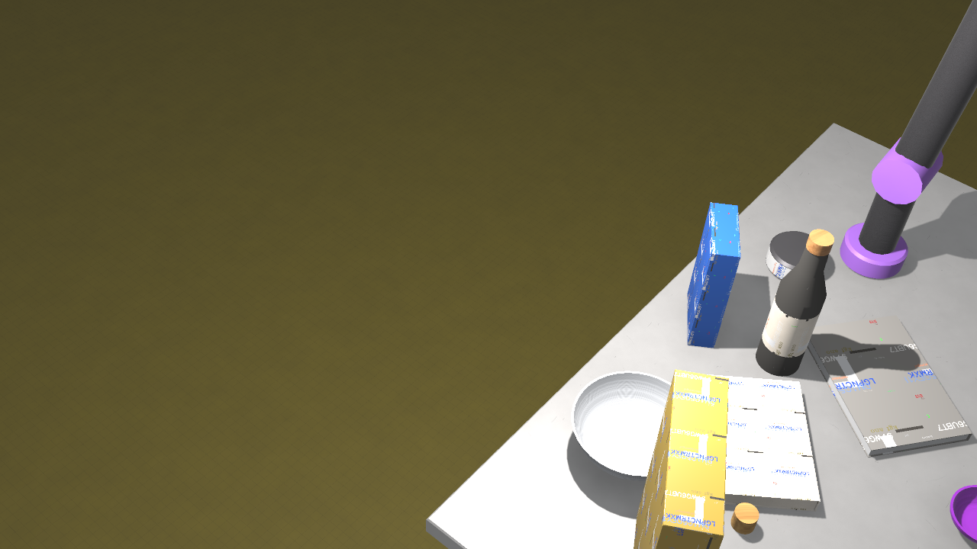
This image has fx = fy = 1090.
Q: What distance is there between the cylinder @ (744,518) and the box @ (687,468)? Answer in metres. No need to be exact.
A: ~0.3 m
Q: Of the box @ (687,468) and the cylinder @ (744,518), which sits deeper in the scene?
A: the cylinder
Q: If I'm looking through this camera, how far away is the book @ (885,386)? Answer in metres. No need to be exact.
A: ~1.4 m
Q: am i right that the point at (558,31) is further from camera than the point at (889,274)
True or false?
A: true
Q: What is the depth separation between the point at (924,382) and the point at (866,173), the farther of the two? Answer in metres. No need to be exact.
A: ~0.3 m
Q: Which one is closer to the lens, the point at (652,546) or the point at (665,392), in this image?
A: the point at (652,546)
Q: Checking: how far is the point at (208,76) from my camera right now? Answer in metres. No need to be exact.
A: ~3.2 m
